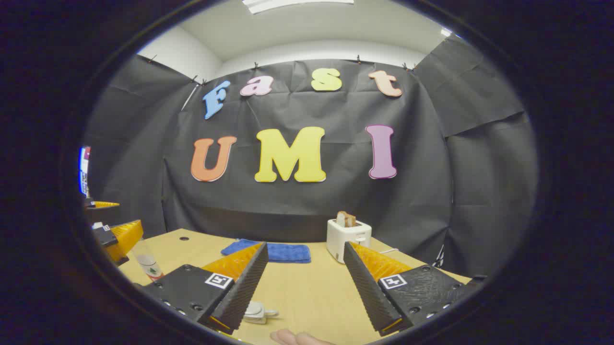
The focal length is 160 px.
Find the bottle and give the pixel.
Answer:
(148,266)

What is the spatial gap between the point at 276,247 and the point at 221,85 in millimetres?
1385

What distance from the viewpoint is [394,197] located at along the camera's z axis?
0.690 metres

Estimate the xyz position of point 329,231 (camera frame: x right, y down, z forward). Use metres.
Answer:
(0.085, 0.277, 0.634)

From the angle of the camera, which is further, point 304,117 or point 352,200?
point 304,117

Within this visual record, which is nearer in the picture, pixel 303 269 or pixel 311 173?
pixel 303 269

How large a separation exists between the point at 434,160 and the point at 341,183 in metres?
0.561

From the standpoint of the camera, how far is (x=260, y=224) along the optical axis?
70.5cm

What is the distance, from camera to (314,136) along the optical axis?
76.7cm

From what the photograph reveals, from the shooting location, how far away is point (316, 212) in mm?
712

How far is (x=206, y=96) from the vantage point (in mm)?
884

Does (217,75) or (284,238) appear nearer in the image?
(284,238)

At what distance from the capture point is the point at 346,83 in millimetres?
822

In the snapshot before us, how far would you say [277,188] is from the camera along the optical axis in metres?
0.736

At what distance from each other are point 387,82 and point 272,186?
3.526ft

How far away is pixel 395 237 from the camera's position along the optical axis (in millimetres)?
673

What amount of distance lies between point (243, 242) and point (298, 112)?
833mm

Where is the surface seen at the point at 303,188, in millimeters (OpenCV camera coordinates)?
(-29, 65, 730)
